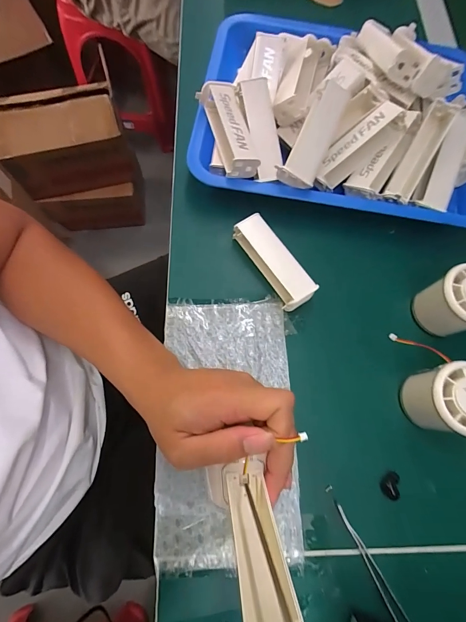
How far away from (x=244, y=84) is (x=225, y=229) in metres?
0.148

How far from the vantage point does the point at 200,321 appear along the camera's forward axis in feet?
1.066

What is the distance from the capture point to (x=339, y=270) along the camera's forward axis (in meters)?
0.353

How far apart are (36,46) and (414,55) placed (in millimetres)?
1240

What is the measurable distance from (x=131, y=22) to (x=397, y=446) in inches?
42.86

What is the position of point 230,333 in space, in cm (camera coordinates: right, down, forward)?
(-0.2, 2.2, 32.0)

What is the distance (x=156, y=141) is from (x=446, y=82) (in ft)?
3.732

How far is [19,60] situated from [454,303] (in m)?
1.394

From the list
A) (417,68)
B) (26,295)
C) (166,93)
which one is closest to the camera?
(26,295)

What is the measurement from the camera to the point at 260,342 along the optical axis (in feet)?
1.045

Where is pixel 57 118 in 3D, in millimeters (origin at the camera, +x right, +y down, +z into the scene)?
(-459, -503, 840)

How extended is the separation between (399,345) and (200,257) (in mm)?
238

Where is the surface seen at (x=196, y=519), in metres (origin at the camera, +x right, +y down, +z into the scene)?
(-0.031, 0.176, 0.270)

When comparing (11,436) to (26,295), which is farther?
(26,295)

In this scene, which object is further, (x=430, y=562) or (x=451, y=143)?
(x=451, y=143)

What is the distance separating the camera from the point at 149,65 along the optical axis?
0.952m

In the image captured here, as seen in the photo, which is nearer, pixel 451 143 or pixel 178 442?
pixel 178 442

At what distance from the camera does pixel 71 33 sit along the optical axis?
939mm

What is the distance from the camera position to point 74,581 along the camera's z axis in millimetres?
358

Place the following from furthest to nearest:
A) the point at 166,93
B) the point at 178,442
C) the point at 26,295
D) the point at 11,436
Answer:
the point at 166,93
the point at 26,295
the point at 11,436
the point at 178,442

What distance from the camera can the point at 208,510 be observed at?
272 millimetres

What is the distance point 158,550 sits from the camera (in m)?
0.263

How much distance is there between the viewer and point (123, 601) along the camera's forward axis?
33.73 inches
